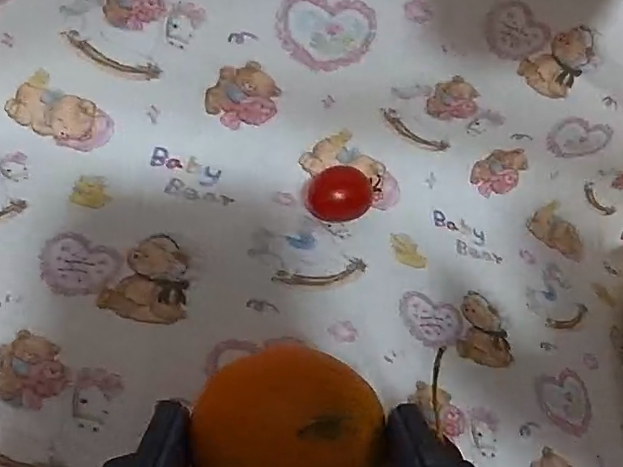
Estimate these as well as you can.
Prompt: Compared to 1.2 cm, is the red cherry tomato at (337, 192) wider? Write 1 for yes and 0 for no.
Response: 1

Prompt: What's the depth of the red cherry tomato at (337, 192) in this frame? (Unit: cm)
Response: 19.3 cm

